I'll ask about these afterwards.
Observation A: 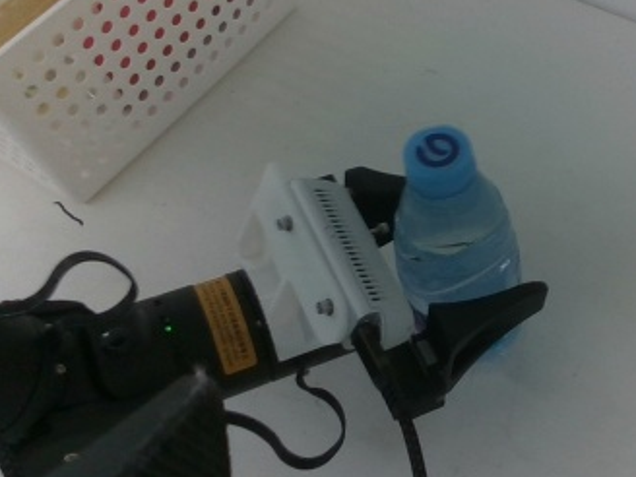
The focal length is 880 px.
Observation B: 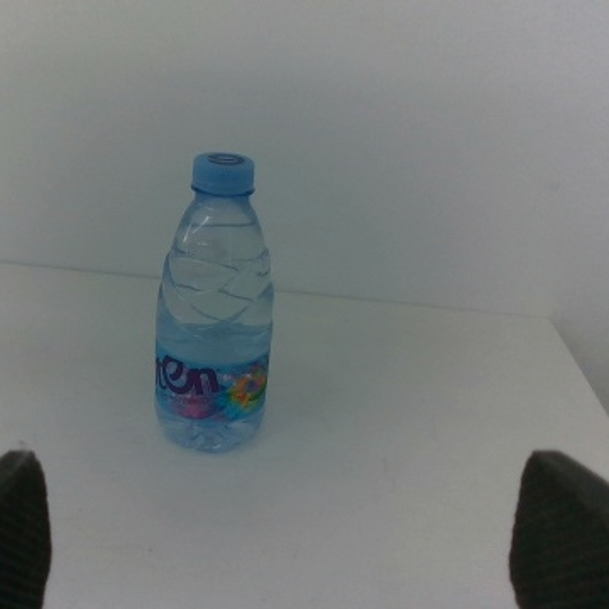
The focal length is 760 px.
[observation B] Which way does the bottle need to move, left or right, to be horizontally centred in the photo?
right
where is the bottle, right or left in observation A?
right
